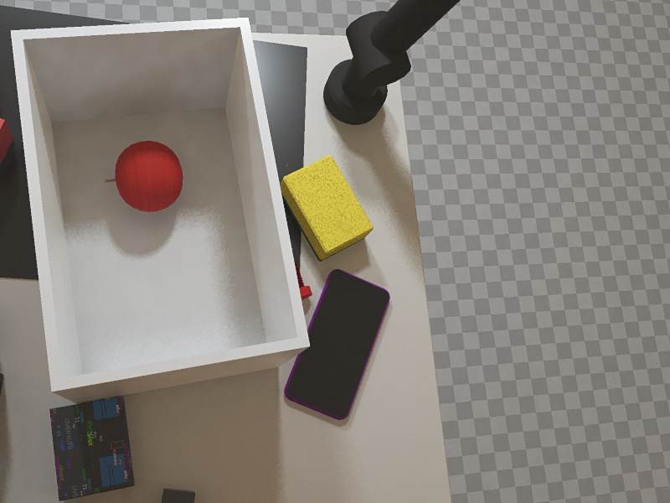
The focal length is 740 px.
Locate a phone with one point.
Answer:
(337, 344)

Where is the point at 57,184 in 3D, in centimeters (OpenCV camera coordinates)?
(-27.8, -6.7, 73.6)

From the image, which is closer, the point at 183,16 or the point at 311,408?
the point at 311,408

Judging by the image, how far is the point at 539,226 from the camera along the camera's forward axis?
190.5 centimetres

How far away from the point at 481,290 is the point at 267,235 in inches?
48.52

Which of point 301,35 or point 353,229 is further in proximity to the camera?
point 301,35

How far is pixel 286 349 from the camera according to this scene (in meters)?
0.596

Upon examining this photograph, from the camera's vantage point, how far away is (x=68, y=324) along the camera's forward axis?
25.61 inches

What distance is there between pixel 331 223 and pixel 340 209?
0.063 feet

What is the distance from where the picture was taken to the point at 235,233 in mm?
783

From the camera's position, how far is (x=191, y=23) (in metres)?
0.649

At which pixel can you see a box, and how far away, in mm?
[91, 448], 678 mm

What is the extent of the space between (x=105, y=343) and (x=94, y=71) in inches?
10.28

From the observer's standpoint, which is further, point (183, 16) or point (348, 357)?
point (183, 16)

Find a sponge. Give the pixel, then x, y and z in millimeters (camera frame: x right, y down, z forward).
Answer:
(325, 208), at (-10, -45, 775)

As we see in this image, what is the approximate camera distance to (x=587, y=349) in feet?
6.064

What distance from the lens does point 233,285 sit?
76.9 cm

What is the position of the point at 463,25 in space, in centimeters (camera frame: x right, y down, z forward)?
(35.1, -61.6, 200.7)

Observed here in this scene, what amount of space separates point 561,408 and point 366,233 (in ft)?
3.953

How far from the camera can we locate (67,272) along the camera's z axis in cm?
71.0
